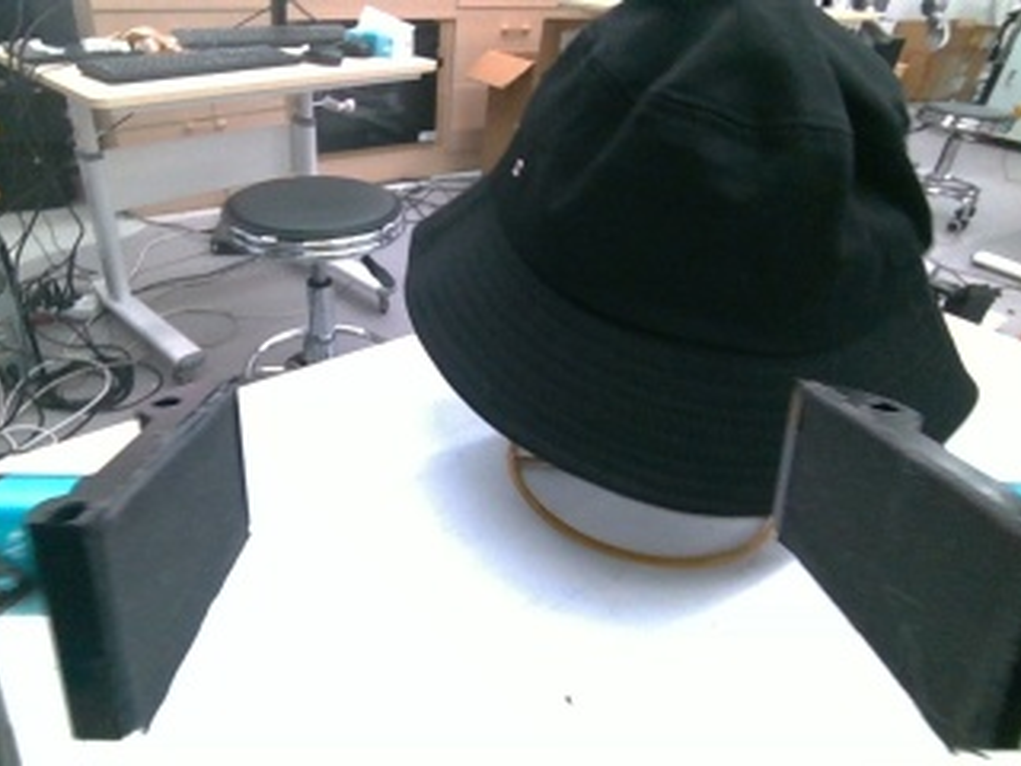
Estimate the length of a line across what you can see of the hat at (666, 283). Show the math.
Real span: about 20.4 cm
Opposite edges: (459, 394), (907, 156)
Span in the image = sqrt((907 - 459)^2 + (394 - 156)^2) = 507 px
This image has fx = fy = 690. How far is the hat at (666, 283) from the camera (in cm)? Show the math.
Distance from the camera = focal length * real span / span in the image = 690 * 20.4 / 507 = 27.8 cm
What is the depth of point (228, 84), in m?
1.293
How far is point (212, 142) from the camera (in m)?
1.753
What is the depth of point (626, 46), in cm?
28.6
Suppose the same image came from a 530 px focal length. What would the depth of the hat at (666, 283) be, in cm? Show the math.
Distance from the camera = focal length * real span / span in the image = 530 * 20.4 / 507 = 21.3 cm
